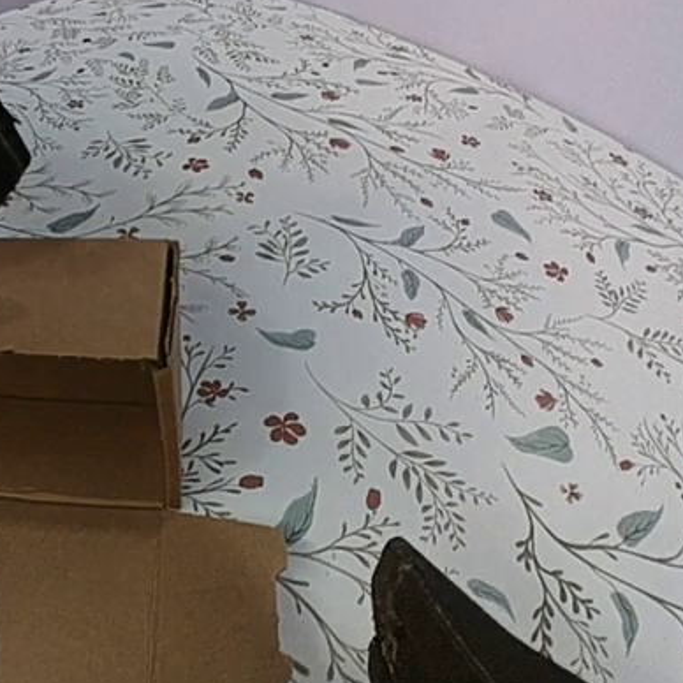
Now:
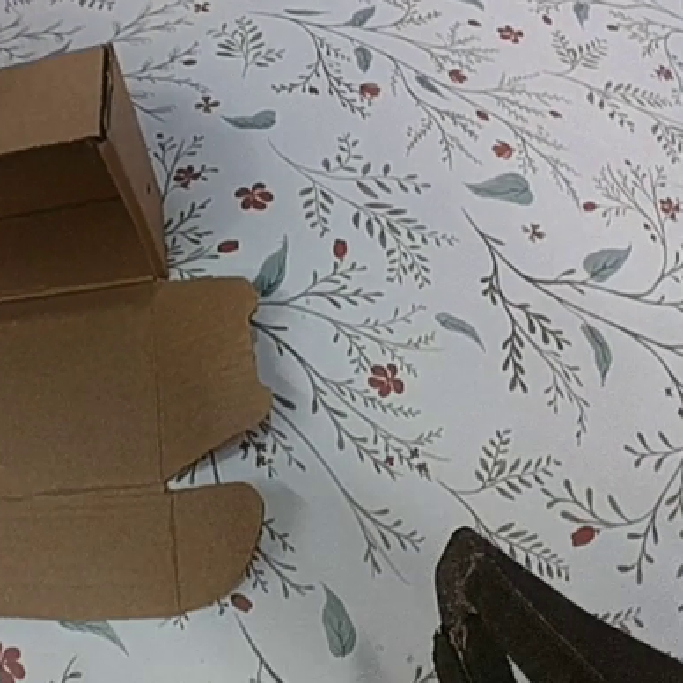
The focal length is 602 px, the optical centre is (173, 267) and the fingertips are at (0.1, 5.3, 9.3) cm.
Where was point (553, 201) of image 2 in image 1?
[591, 459]
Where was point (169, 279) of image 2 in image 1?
[182, 510]
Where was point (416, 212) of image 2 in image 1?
[455, 464]
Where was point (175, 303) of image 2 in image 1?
[187, 542]
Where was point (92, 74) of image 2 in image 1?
[152, 278]
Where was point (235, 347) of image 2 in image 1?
[256, 607]
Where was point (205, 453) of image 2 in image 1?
out of view
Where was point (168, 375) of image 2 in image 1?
[170, 623]
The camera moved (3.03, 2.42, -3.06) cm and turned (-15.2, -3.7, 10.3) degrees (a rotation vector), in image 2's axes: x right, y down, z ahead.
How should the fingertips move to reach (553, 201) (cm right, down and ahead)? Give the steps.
Match in image 1: (591, 459)
Lens distortion: too large to triangulate
Depth by eye ~ 24.5 cm
Right of the camera ~ 18.0 cm
Down from the camera ~ -3.1 cm
Offset = (right, down, depth) - fingertips = (18.0, -3.1, 24.5) - (0.1, 5.3, 9.3) = (17.9, -8.4, 15.2) cm
Would closing now pinch that exact spot? no
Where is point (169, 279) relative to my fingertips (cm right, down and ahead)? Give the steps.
Match in image 1: (182, 510)
Lens distortion: significant, but it mostly cancels in the depth
Corrected for the turn = (182, 510) rotated by (15.2, 3.7, -10.3) degrees = (246, 332)
Shift in x = 246 - 169 = 77 px
Pixels from centre = 246 - 173 = 73 px
Depth = (focal length * move right - pixels from centre * move ahead) / shift = (602 * 3.03 - 73 * (-3.06)) / 77 = (1824.06 - (-223.38)) / 77 = 2047.44 / 77 = 26.6 cm
Right of the camera = (x - centre x) * depth / focal length = (169 - 173) * 26.6 / 602 = -0.2 cm
Down from the camera = (y - centre y) * depth / focal length = (279 - 267) * 26.6 / 602 = 0.5 cm
Offset = (right, down, depth) - fingertips = (-0.2, 0.5, 26.6) - (0.1, 5.3, 9.3) = (-0.3, -4.8, 17.3) cm
Would closing now pinch that exact spot? no
